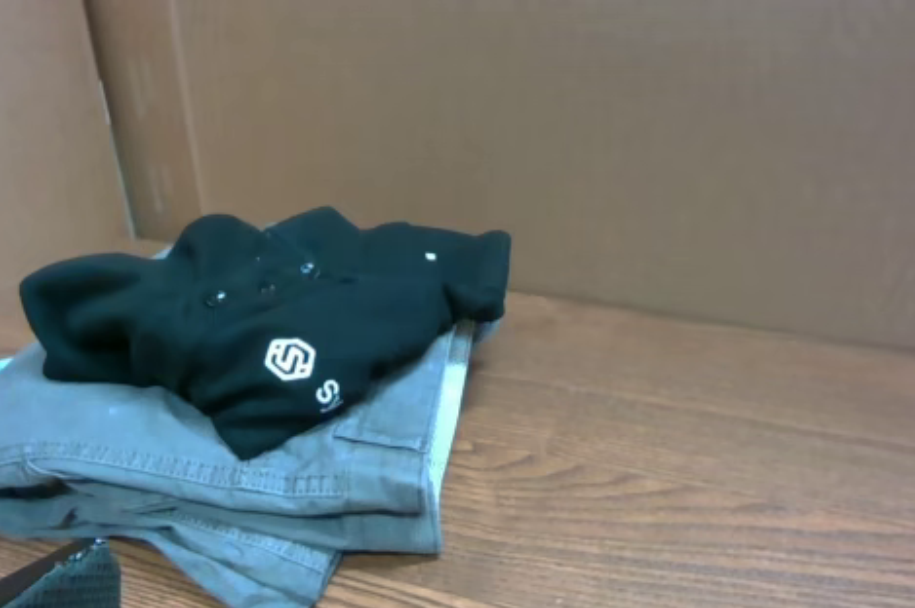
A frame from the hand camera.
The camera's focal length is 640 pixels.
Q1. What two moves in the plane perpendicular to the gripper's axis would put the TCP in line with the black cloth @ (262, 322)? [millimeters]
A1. left by 79; down by 52

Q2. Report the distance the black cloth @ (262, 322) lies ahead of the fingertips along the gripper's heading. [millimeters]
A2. 216

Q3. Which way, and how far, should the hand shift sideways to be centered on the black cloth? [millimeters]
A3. left by 79

